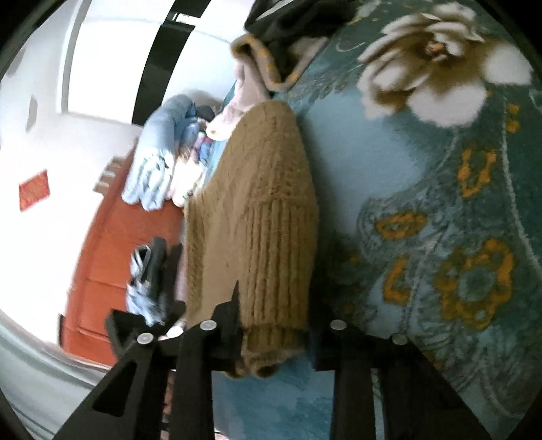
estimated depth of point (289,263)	10 centimeters
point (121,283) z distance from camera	84 centimeters
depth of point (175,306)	24 centimeters
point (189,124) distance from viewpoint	109 centimeters
